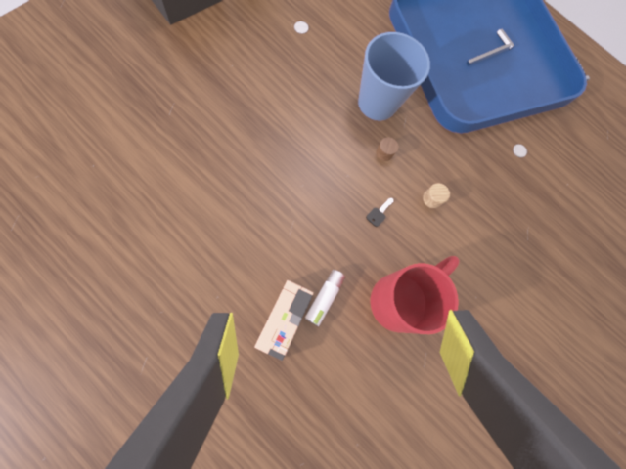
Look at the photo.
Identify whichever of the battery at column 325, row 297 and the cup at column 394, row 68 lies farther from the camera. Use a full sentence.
When the battery at column 325, row 297 and the cup at column 394, row 68 are compared by camera distance, the farther is the cup.
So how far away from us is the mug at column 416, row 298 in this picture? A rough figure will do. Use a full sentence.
Measured from the camera, the mug at column 416, row 298 is 0.42 m away.
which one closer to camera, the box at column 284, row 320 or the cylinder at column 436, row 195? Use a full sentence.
Looking at the box at column 284, row 320 and the cylinder at column 436, row 195, what sits nearer the lens is the box.
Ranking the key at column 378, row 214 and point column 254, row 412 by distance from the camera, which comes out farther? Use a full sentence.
Of the key at column 378, row 214 and point column 254, row 412, the camera is farther from the key at column 378, row 214.
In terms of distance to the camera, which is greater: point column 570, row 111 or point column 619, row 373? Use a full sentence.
Between point column 570, row 111 and point column 619, row 373, the more distant from the lens is point column 570, row 111.
